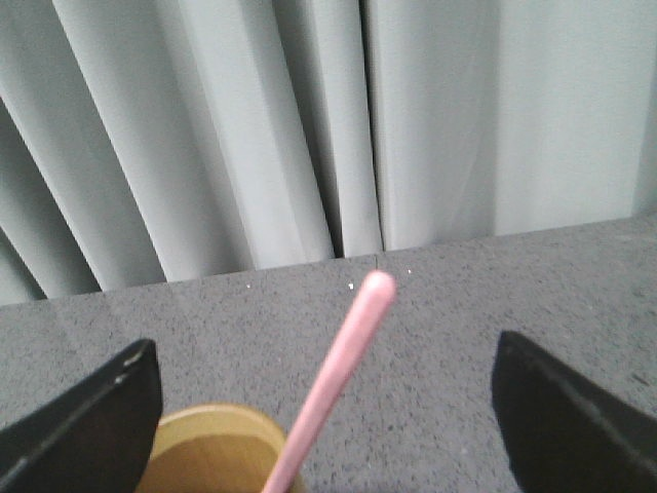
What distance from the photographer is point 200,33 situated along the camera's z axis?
1.411 feet

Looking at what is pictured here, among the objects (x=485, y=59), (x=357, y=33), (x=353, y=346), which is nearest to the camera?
(x=353, y=346)

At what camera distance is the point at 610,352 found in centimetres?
35.3

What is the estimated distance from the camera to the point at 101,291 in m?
0.62

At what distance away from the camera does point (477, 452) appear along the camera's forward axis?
0.31 metres

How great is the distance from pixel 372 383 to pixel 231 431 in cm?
18.6

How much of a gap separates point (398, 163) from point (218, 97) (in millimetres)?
176

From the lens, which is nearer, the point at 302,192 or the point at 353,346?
the point at 353,346

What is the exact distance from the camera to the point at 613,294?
1.314ft

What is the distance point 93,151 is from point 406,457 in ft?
1.34

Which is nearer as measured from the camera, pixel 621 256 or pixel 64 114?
pixel 621 256

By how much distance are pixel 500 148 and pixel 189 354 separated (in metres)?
0.35

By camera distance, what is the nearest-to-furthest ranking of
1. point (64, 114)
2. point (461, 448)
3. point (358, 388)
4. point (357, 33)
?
point (461, 448), point (358, 388), point (357, 33), point (64, 114)

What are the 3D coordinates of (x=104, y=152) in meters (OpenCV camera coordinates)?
(-0.222, -0.083, 0.513)

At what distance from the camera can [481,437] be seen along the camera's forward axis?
0.32 m

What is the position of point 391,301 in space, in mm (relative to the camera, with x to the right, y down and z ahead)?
(16, 16, 118)

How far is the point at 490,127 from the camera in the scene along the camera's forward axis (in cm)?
48.6

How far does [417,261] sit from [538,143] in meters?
0.16

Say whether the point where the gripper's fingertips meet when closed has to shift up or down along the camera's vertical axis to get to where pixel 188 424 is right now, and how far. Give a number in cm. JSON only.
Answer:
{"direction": "down", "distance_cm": 4.5}

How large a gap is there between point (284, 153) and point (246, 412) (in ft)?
0.99

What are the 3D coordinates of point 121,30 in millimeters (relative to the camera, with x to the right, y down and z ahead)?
(-173, -174, 435)

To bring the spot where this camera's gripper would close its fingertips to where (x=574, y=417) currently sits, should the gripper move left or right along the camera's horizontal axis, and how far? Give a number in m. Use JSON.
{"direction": "right", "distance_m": 0.037}

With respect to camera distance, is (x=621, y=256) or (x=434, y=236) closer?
(x=621, y=256)

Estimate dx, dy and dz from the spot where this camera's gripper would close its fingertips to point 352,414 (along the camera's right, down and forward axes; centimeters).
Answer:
(1.6, 9.3, 23.6)

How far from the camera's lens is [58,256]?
0.57 m

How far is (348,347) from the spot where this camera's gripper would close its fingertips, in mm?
14

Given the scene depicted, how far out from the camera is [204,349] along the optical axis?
44.4cm
